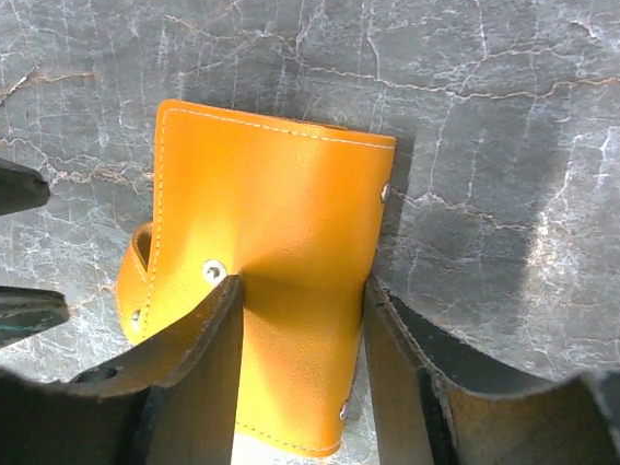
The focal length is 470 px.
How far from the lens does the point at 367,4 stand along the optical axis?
0.138m

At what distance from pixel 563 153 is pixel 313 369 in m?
0.095

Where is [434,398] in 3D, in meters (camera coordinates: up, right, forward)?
(-0.022, 0.017, 0.064)

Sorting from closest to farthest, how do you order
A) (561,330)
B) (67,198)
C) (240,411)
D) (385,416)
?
(385,416), (561,330), (240,411), (67,198)

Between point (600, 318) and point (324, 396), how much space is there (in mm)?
83

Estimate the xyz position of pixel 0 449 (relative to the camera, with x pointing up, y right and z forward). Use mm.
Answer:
(-16, -23, 34)

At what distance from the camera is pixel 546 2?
0.402 feet

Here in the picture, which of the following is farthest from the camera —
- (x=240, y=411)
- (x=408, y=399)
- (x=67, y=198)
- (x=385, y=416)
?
(x=67, y=198)

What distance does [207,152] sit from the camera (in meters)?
0.143

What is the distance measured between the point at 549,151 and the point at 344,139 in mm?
56

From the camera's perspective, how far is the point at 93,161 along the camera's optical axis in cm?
18.3

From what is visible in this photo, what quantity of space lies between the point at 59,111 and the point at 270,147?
103 millimetres

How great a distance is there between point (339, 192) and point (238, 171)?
3.1cm

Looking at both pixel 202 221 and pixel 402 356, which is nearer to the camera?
pixel 402 356

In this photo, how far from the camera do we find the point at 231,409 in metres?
0.111

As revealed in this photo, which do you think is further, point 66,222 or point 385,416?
point 66,222

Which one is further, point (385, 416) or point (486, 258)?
point (486, 258)

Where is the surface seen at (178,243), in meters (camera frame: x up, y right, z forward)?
(-0.004, -0.043, 0.154)

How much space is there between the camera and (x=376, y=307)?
116 mm

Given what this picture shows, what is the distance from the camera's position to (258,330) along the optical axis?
150 mm

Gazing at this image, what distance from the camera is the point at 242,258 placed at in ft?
0.479

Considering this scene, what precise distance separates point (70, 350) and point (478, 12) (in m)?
0.203

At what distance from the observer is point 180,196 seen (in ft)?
0.495
